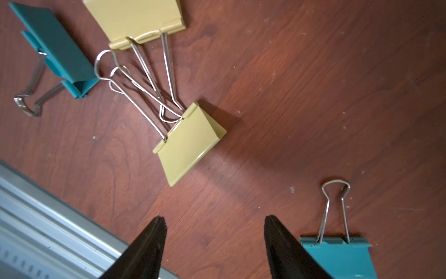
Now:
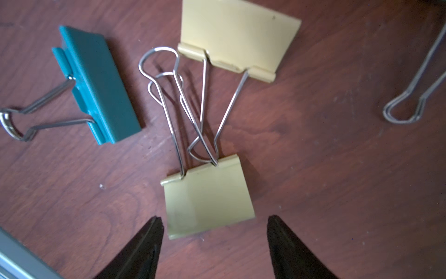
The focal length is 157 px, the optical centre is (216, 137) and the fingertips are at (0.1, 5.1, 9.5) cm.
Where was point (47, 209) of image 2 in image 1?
[68, 168]
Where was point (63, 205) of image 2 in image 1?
[77, 161]
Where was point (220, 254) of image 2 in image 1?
[204, 176]
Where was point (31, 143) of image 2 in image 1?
[41, 117]
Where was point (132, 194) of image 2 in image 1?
[117, 138]
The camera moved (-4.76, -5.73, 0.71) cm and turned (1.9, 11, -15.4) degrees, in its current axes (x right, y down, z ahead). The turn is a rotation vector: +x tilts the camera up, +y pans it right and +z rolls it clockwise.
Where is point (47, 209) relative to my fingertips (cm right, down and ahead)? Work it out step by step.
In image 1: (68, 168)
Lens distortion: small
With the camera's turn undone = (68, 168) rotated by (-1.9, -11, 15.4) degrees = (-8, 126)
Parallax in y = 126 - 209 = -83 px
Pixels from centre = 126 - 137 = -11 px
Depth = (focal length * move down - pixels from centre * move ahead) / parallax = (157 * (-5.73) - (-11) * 0.71) / (-83) = (-899.61 - (-7.81)) / (-83) = -891.8 / (-83) = 10.7 cm
Right of the camera ≈ -11.6 cm
Down from the camera ≈ 4.6 cm
From the fingertips = (right, down, depth) - fingertips = (-11.6, 4.6, 10.7) - (0.1, 5.1, 9.5) = (-11.7, -0.5, 1.2) cm
Would closing now pinch that exact spot? no
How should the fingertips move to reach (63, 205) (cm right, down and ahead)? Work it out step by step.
In image 1: (77, 161)
Lens distortion: small
With the camera's turn undone = (77, 161) rotated by (-1.9, -11, 15.4) degrees = (8, 121)
Parallax in y = 121 - 205 = -84 px
Pixels from centre = 121 - 137 = -16 px
Depth = (focal length * move down - pixels from centre * move ahead) / parallax = (157 * (-5.73) - (-16) * 0.71) / (-84) = (-899.61 - (-11.36)) / (-84) = -888.25 / (-84) = 10.6 cm
Right of the camera ≈ -10.4 cm
Down from the camera ≈ 4.3 cm
From the fingertips = (right, down, depth) - fingertips = (-10.4, 4.3, 10.6) - (0.1, 5.1, 9.5) = (-10.5, -0.8, 1.1) cm
Would closing now pinch that exact spot? no
